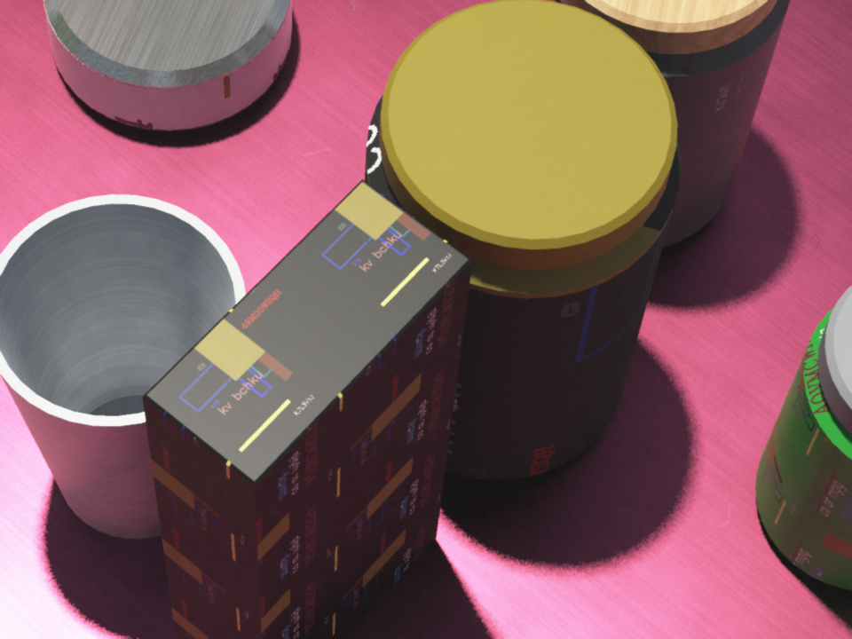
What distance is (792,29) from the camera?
2.744 feet

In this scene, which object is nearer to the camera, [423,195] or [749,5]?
[423,195]

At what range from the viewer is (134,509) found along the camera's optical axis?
703mm

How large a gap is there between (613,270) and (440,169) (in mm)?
56

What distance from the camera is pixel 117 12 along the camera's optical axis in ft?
2.571

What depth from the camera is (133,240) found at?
0.681m

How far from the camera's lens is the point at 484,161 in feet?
2.056

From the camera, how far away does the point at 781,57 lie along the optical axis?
2.725 ft

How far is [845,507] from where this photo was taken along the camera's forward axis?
2.239 ft

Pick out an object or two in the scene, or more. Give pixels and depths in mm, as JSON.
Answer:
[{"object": "jar", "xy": [536, 213], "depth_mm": 620}, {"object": "cup", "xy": [106, 340], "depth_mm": 721}]

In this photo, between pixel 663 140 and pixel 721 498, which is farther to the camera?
pixel 721 498

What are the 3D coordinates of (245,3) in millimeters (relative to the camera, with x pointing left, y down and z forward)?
(62, -108, 788)

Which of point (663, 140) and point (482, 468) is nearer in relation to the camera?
point (663, 140)

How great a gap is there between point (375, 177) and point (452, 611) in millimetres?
156

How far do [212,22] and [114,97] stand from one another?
4.2 cm

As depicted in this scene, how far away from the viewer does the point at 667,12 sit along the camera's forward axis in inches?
26.61

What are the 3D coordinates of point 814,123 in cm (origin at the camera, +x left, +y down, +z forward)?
(-13.7, -6.9, 81.8)

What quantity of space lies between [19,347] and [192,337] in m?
0.057
